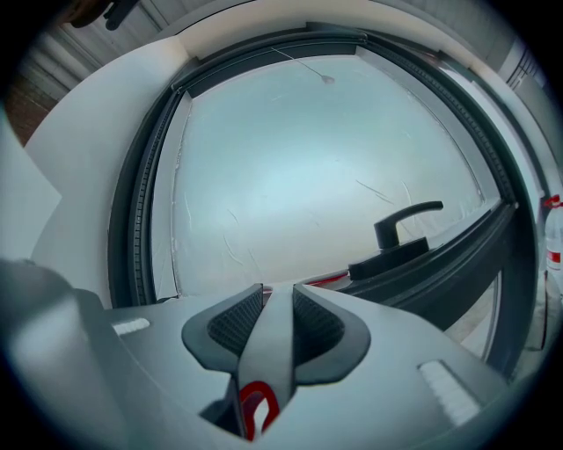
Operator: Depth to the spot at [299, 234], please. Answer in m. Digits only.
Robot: 0.193
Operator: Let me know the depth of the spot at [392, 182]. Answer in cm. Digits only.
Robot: 18.0
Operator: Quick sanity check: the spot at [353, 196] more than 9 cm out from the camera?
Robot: yep
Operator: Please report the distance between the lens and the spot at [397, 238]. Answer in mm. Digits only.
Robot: 135
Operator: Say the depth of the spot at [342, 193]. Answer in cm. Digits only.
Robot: 19.3
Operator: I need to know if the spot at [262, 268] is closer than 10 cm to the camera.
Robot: nope
